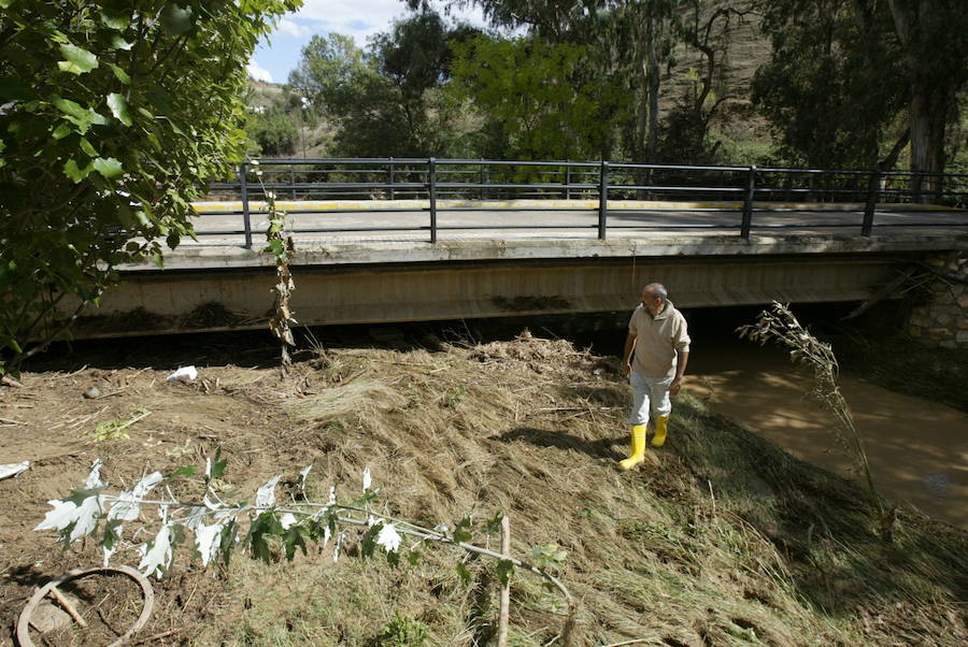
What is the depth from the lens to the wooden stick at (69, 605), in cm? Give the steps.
Edges: (52, 589), (86, 626)
Real span across the view ≈ 27.7 cm
Apparent span = sqrt((86 - 52)^2 + (626 - 589)^2) = 50 px
Focal length ≈ 620 px
Distance from the camera = focal length * real span / apparent span = 620 * 27.7 / 50 = 343.5 cm
